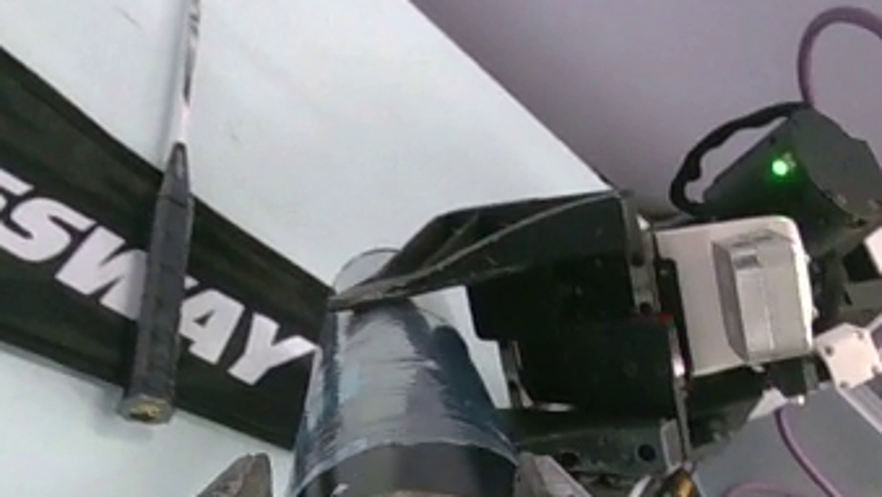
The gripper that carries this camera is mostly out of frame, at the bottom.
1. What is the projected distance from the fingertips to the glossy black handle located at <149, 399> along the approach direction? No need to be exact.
Estimated 25 cm.
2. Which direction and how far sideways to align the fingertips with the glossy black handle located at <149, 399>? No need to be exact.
I'd say 14 cm to the left.
